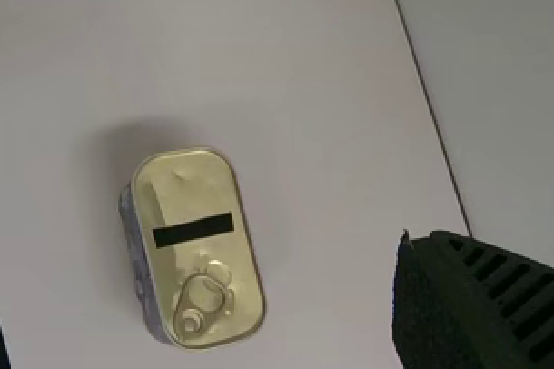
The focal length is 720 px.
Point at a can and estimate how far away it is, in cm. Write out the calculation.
Position in the image: (182, 209)
Opposite edges: (166, 154), (212, 346)
Apparent size = sqrt((212 - 166)**2 + (346 - 154)**2) = 197 px
True size ~ 9.9 cm
Depth = focal length * true size / apparent size = 720 * 9.9 / 197 = 36.2 cm
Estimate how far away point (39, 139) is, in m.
0.392
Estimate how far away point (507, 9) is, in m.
0.408
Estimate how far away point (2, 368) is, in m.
0.365
